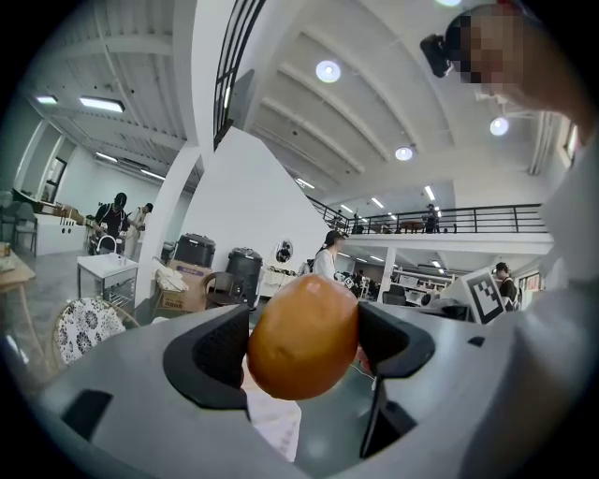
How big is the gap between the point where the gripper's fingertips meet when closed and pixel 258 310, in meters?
2.662

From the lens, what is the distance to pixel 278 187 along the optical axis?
3080 mm

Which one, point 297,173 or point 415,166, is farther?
point 297,173

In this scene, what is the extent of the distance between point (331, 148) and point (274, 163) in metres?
3.625

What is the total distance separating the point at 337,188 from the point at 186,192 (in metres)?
7.346

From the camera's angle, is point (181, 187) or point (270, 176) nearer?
point (181, 187)

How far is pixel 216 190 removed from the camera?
7.802 feet

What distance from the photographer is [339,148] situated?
17.545 feet

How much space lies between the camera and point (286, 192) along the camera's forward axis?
3205mm

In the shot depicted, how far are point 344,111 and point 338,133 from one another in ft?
3.879

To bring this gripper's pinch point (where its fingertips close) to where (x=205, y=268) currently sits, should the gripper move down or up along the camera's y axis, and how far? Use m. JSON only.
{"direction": "down", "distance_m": 0.351}

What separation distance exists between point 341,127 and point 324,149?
1.338 metres

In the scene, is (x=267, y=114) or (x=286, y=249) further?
(x=267, y=114)

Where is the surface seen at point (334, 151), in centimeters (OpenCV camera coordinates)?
(140.3, -379.8, 547.9)

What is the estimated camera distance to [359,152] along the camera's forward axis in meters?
5.432

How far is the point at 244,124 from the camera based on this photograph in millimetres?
3711

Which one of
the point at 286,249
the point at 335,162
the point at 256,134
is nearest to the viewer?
the point at 286,249

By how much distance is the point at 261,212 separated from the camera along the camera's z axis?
287.9 centimetres

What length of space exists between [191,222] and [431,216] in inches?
258.25

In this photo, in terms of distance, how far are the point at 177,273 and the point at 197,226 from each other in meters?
1.279

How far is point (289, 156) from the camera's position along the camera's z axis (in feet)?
21.359

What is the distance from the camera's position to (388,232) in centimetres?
522.1

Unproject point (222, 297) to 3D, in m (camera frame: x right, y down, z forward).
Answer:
(-1.026, 0.766, 1.599)

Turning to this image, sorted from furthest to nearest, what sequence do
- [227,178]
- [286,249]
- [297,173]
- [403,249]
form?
[297,173] → [403,249] → [286,249] → [227,178]

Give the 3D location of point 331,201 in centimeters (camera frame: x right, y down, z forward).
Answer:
(181.2, -226.7, 839.8)

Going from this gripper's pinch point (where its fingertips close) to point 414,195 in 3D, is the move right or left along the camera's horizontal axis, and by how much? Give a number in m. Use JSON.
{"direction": "right", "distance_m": 5.543}

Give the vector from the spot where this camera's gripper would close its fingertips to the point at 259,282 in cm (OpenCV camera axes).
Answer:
(-75.3, 71.4, 225.8)
